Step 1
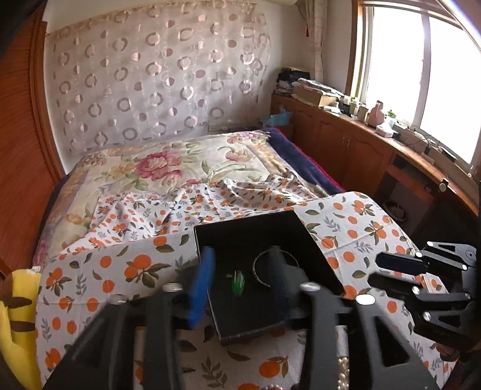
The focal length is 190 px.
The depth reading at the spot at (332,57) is 1.42 metres.
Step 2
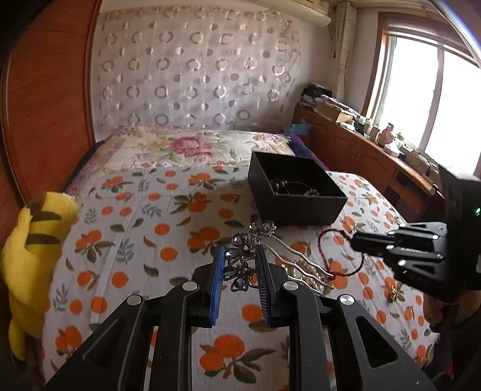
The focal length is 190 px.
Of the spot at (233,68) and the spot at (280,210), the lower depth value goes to the spot at (280,210).
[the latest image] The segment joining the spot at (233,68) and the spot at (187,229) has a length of 2.02 metres.
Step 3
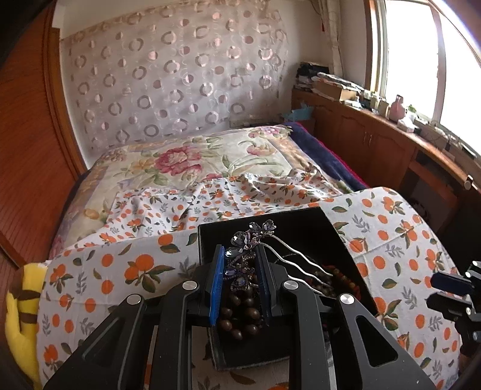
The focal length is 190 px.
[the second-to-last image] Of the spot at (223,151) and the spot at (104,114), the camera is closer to the spot at (223,151).
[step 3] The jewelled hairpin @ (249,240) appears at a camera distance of 0.14 metres.
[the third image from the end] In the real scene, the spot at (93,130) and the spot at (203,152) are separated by 1.38 metres, point to point.
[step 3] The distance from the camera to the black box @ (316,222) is 0.18 metres.
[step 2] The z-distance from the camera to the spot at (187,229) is 0.23 metres.
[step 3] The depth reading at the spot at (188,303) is 0.07 metres.
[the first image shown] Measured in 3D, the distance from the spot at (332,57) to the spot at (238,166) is 1.71 metres.
